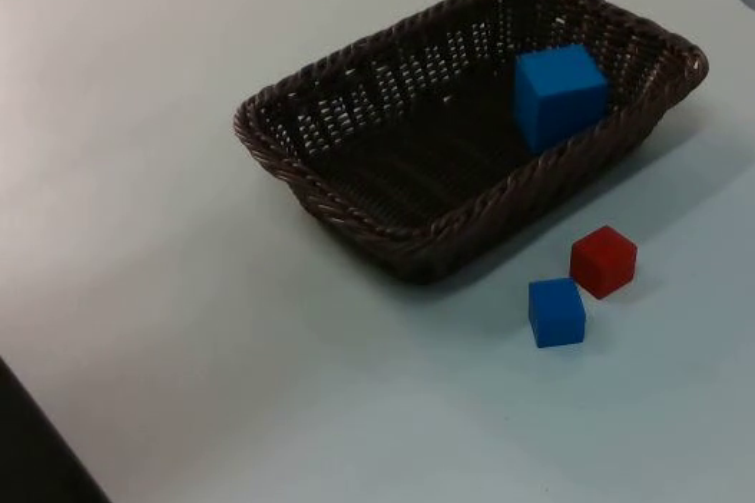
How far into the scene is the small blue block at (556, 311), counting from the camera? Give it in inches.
about 20.1 inches
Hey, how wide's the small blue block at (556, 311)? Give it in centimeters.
about 3.3 centimeters
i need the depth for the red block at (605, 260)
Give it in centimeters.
about 53.5 centimeters
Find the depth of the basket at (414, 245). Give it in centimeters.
about 49.3 centimeters
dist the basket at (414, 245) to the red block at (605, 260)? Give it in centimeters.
about 12.2 centimeters
